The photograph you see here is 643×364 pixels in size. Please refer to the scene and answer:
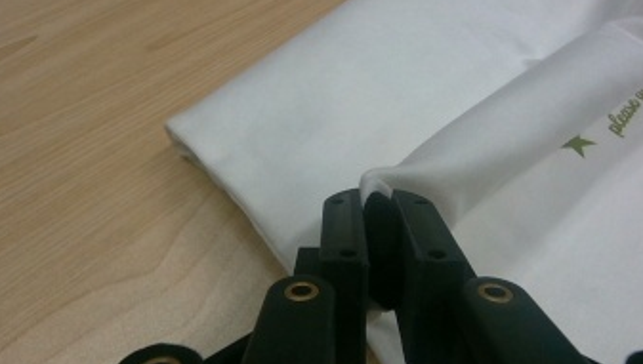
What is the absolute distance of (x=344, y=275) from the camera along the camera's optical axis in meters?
0.076

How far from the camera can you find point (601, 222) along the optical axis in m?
0.166

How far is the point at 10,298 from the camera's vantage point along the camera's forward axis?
0.478 feet

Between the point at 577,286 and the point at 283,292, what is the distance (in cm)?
12.8

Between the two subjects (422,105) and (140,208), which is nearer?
(140,208)

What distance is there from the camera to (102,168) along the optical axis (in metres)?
0.177

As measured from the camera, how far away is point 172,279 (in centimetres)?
14.9

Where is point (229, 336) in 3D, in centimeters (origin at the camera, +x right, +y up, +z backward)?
(-3.0, -5.1, -13.7)

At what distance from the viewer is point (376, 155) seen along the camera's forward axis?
17.0 centimetres

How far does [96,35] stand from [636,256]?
0.280 meters

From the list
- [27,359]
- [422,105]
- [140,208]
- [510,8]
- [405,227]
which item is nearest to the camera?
[405,227]

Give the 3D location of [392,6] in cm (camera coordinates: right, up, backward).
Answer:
(3.8, 9.4, -22.2)

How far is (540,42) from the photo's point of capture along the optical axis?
0.216 meters

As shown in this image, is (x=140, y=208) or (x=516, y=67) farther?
(x=516, y=67)

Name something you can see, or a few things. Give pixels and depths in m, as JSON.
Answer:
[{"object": "white cloth", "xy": [462, 105], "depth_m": 0.189}]

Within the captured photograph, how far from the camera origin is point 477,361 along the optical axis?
5.9 centimetres

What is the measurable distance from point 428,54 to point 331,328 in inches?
6.86

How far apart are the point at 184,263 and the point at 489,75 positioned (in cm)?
16.3
